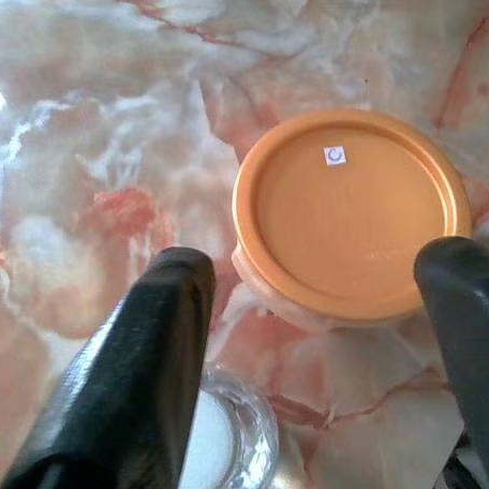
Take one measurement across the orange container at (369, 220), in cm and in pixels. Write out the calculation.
Physical size ≈ 12.1 cm
Edges: (233, 220), (471, 220)
Size in pixels = 471 - 233 = 238 px
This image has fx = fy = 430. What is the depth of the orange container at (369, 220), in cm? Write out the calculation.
Distance = focal length · physical size / size in pixels = 430 · 12.1 / 238 = 21.9 cm
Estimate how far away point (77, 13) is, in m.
0.340
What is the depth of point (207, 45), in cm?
33.2
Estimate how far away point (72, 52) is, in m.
0.323
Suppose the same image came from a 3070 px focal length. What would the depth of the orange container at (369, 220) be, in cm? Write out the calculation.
Distance = focal length · physical size / size in pixels = 3070 · 12.1 / 238 = 156.1 cm
